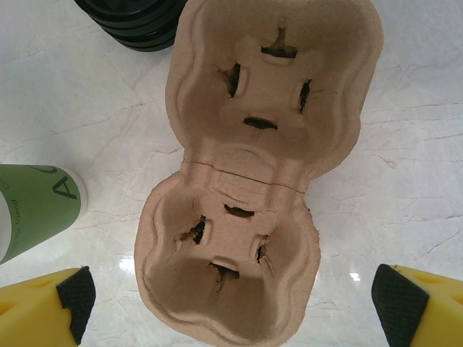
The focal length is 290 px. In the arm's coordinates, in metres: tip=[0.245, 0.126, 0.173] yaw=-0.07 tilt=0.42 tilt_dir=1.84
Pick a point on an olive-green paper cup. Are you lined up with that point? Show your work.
Olive-green paper cup: pixel (36, 210)
Where the gripper would land: (254, 214)
Error right in the image ≈ -0.164 m
Error up in the image ≈ 0.002 m
Image right, in the arm's axes = (cos(yaw), sin(yaw)) = (cos(-0.07), sin(-0.07)) = (0.998, -0.070)
Image up, in the arm's axes = (-sin(yaw), cos(yaw)) = (0.070, 0.998)
Move = error right · image right + error up · image up = -0.164 · (0.998, -0.070) + 0.002 · (0.070, 0.998) = (-0.164, 0.013) m
Goal = tip + move = (0.245, 0.126) + (-0.164, 0.013) = (0.081, 0.139) m
Distance to move = √((-0.164)² + 0.013²) = 0.165 m
Lined up (within 0.02 m)? 0.165 ≥ 0.02, so no
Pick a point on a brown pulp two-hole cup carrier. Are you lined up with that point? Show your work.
Brown pulp two-hole cup carrier: pixel (246, 144)
Where the gripper would land: (254, 214)
Error right in the image ≈ -0.001 m
Error up in the image ≈ 0.046 m
Image right, in the arm's axes = (cos(yaw), sin(yaw)) = (cos(-0.07), sin(-0.07)) = (0.998, -0.070)
Image up, in the arm's axes = (-sin(yaw), cos(yaw)) = (0.070, 0.998)
Move = error right · image right + error up · image up = -0.001 · (0.998, -0.070) + 0.046 · (0.070, 0.998) = (0.002, 0.046) m
Goal = tip + move = (0.245, 0.126) + (0.002, 0.046) = (0.247, 0.172) m
Distance to move = √(0.002² + 0.046²) = 0.046 m
Lined up (within 0.02 m)? 0.046 ≥ 0.02, so no
